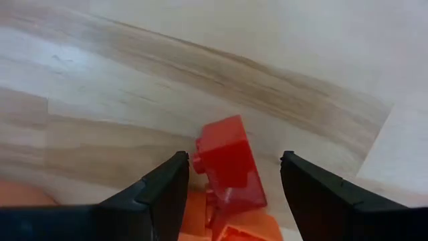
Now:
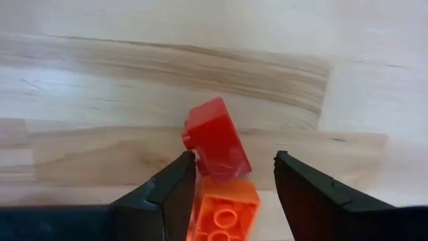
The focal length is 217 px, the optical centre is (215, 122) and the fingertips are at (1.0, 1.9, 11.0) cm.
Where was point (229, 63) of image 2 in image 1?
[274, 81]
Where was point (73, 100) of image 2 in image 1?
[101, 88]
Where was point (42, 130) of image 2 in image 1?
[63, 114]
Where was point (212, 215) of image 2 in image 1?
out of view
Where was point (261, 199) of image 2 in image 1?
[283, 238]
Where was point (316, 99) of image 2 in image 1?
[364, 141]
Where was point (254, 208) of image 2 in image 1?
out of view
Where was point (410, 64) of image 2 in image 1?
out of view
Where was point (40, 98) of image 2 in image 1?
[69, 80]
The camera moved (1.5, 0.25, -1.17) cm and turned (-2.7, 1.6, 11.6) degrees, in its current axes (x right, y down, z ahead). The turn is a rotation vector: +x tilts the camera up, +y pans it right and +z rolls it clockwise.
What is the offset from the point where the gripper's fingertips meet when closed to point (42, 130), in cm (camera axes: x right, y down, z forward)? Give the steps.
In image 1: (63, 114)
Lens distortion: small
Corrected for the turn = (63, 114) rotated by (2.7, -1.6, -11.6) degrees = (54, 136)
Shift in x = 54 - 42 = 12 px
Pixels from centre = 54 - 215 = -161 px
Depth = (focal length * move right - pixels from centre * move ahead) / shift = (217 * 1.5 - (-161) * (-1.17)) / 12 = (325.5 - 188.37) / 12 = 137.13 / 12 = 11.4 cm
Right of the camera = (x - centre x) * depth / focal length = (42 - 215) * 11.4 / 217 = -9.1 cm
Down from the camera = (y - centre y) * depth / focal length = (130 - 122) * 11.4 / 217 = 0.4 cm
Offset = (right, down, depth) - fingertips = (-9.1, 0.4, 11.4) - (1.0, 1.9, 11.0) = (-10.1, -1.5, 0.4) cm
If I closed now, would that point be between the fingertips? no
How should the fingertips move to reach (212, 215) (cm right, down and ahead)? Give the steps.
In image 1: out of view, so can't triangulate
Estimated depth: about 11.9 cm
Right of the camera = (x - centre x) * depth / focal length = (212 - 215) * 11.9 / 217 = -0.2 cm
Down from the camera = (y - centre y) * depth / focal length = (215 - 122) * 11.9 / 217 = 5.1 cm
Offset = (right, down, depth) - fingertips = (-0.2, 5.1, 11.9) - (1.0, 1.9, 11.0) = (-1.2, 3.2, 0.9) cm
If I closed now, would that point be between the fingertips? no
